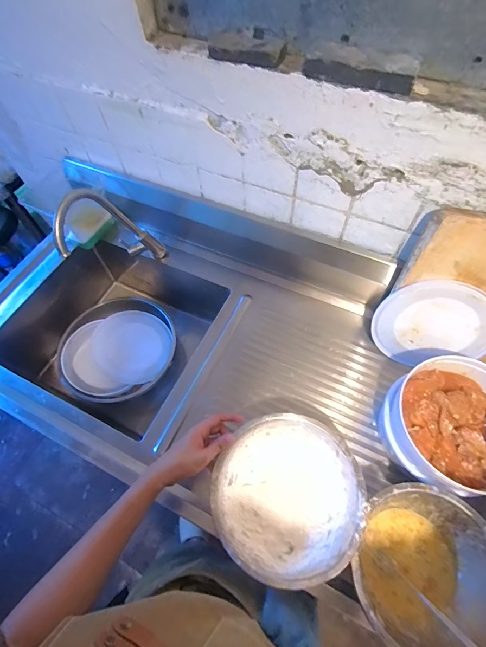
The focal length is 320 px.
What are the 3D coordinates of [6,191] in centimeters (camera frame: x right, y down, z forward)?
(-85.7, -47.8, 116.9)

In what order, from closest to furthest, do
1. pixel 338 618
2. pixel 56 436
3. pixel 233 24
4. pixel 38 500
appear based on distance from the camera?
pixel 233 24
pixel 56 436
pixel 338 618
pixel 38 500

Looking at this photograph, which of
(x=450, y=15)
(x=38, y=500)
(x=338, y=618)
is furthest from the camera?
(x=38, y=500)

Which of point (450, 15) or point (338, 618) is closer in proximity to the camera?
point (450, 15)

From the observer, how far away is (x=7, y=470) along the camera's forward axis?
4.551ft

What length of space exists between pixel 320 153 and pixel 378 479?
59.4 cm

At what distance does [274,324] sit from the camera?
2.448 ft

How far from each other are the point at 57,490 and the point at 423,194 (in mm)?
1539

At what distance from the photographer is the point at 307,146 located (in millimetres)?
548

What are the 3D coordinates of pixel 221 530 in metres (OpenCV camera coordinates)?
(-0.032, 0.310, 0.483)

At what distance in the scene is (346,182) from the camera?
22.45 inches

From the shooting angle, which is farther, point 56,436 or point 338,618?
point 338,618

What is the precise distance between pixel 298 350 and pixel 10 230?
3.575 feet

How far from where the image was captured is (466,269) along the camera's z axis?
530 millimetres

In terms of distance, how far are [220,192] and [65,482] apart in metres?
1.265

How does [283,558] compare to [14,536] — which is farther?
[14,536]

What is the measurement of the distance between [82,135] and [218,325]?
0.587m

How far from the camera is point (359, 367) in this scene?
699 mm

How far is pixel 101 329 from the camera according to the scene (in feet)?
2.899

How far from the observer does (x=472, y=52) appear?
0.404m

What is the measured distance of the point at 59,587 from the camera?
0.387 metres

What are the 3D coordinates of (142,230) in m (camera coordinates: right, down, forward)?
(-0.237, -0.221, 0.764)

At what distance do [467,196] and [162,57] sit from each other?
54.5 centimetres
